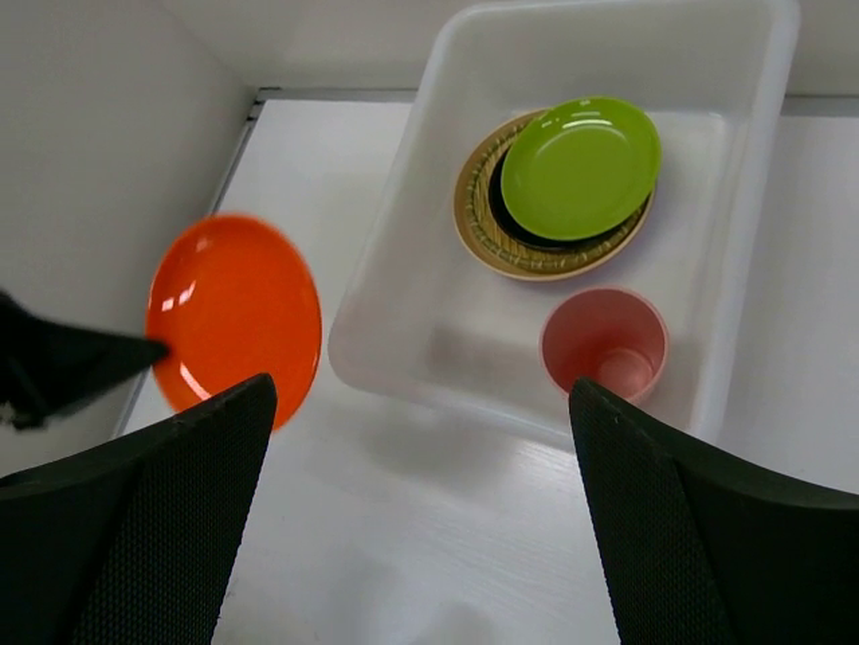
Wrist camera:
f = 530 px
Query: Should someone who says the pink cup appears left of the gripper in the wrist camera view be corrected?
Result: yes
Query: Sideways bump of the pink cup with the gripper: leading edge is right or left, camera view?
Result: right
